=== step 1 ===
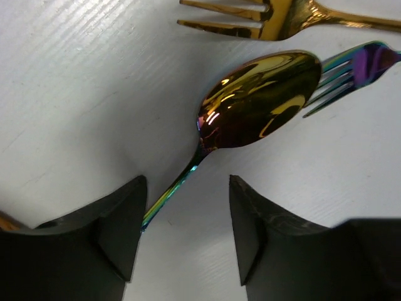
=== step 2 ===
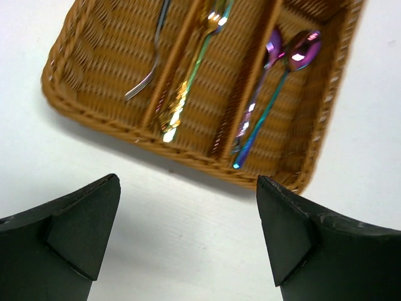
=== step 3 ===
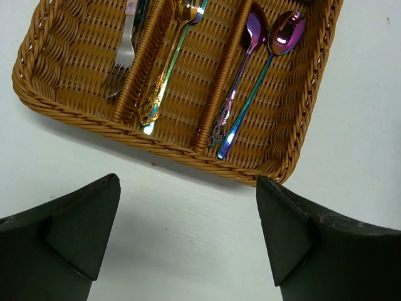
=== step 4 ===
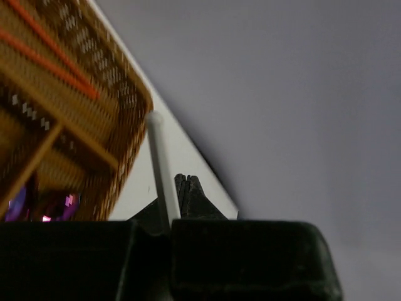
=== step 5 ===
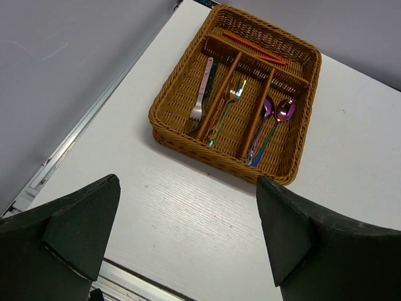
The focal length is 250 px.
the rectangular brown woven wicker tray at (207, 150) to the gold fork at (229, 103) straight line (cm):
17
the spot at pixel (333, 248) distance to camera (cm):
6
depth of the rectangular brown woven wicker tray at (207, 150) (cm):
43
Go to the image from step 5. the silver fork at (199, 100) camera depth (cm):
53
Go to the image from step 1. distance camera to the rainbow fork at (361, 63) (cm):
13
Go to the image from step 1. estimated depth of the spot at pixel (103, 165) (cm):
14
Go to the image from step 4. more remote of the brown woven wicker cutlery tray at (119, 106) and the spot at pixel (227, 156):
spot at pixel (227, 156)
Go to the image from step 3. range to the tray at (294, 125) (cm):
27
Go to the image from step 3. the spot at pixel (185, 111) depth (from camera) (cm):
30
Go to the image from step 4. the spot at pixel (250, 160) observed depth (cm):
62
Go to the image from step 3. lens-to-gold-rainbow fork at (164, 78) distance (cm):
29
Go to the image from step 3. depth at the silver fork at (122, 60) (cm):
29
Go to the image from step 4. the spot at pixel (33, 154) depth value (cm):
22
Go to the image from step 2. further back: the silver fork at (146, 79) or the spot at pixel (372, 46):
spot at pixel (372, 46)
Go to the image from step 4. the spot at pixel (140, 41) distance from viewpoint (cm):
41
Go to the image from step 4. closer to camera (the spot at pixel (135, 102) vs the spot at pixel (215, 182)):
spot at pixel (135, 102)
